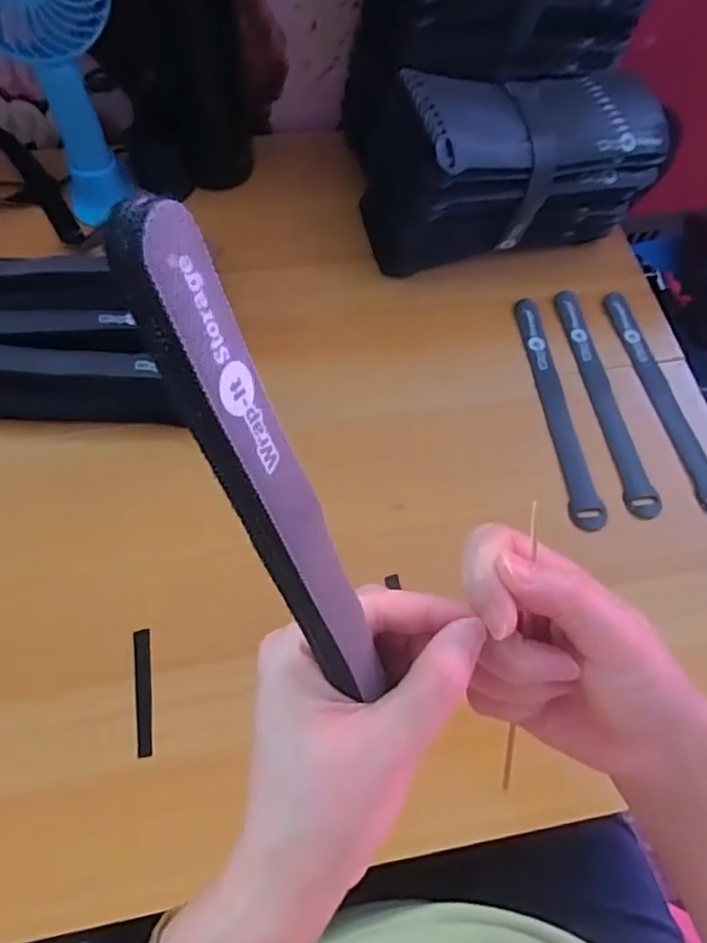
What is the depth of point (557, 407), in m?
0.471
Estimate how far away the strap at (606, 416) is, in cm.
48.0
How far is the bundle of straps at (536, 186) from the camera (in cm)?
50.5
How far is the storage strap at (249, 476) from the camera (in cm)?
16.9
